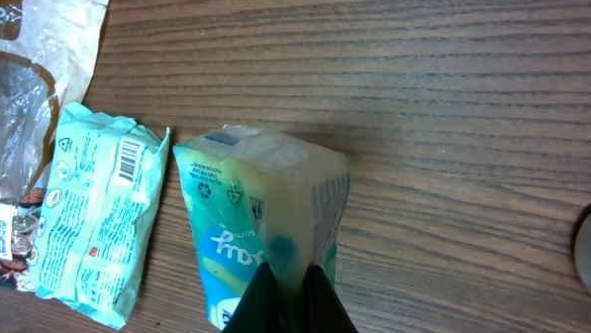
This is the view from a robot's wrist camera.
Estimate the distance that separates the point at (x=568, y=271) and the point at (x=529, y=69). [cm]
Roughly 10.8 centimeters.
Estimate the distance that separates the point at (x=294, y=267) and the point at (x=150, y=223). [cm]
Roughly 15.3 centimeters.
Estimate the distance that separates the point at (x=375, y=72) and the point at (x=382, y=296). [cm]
Roughly 13.0 centimeters.
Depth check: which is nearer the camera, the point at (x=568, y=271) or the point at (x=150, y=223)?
The point at (x=568, y=271).
